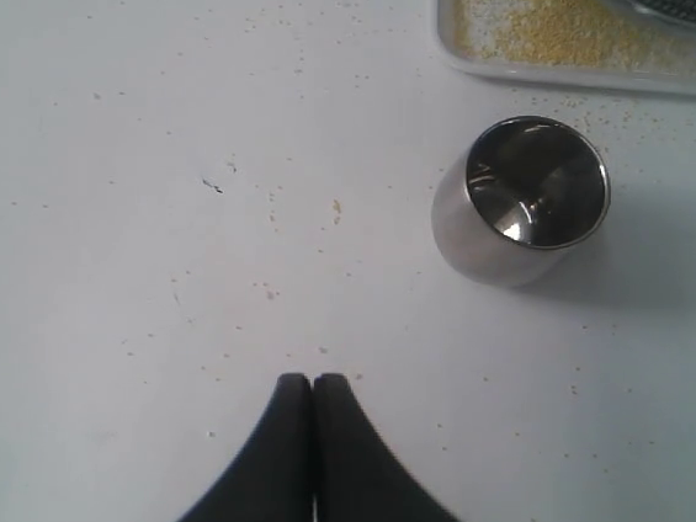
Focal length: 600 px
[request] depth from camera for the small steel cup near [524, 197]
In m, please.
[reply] 0.336 metres.
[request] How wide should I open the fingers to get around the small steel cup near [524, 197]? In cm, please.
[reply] 8.8 centimetres.
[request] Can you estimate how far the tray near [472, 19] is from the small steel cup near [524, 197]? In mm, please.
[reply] 127 millimetres.
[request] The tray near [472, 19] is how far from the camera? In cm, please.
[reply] 38.4 centimetres.
